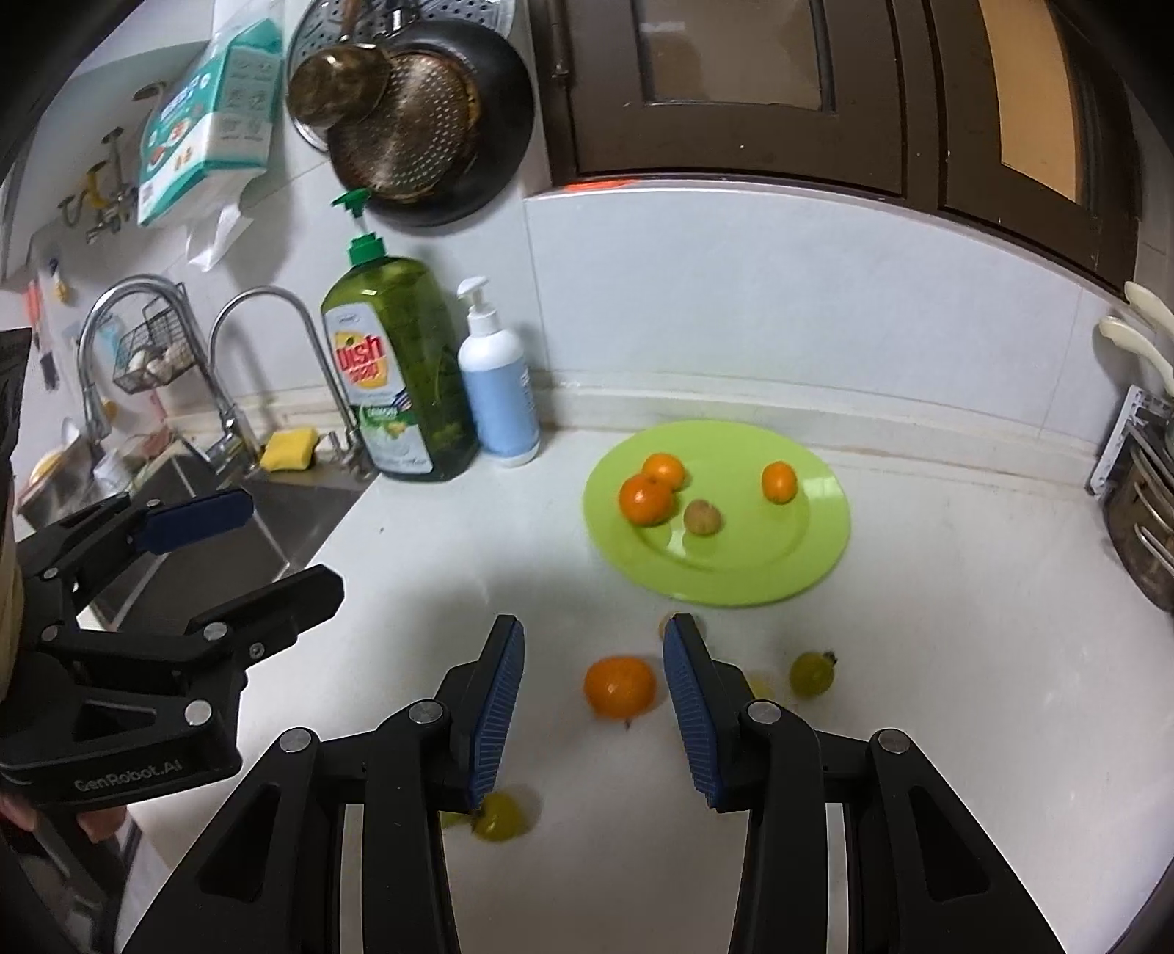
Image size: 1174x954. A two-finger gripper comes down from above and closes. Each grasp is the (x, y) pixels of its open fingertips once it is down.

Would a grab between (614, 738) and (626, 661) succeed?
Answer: Yes

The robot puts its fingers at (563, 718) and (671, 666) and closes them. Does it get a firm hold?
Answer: Yes

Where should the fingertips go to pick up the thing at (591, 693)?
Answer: [[610, 759], [631, 644]]

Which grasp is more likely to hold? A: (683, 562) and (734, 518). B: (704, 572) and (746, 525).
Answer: A

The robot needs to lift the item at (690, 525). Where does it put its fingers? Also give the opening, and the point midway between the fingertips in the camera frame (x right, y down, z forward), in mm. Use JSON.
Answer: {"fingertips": [[681, 559], [723, 512]], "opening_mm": 62, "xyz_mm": [86, 23, 344]}

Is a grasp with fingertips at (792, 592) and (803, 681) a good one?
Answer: No

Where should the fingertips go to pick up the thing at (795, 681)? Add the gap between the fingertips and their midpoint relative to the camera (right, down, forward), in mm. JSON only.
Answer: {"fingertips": [[806, 649], [812, 714]], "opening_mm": 46, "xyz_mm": [133, 109, 242]}

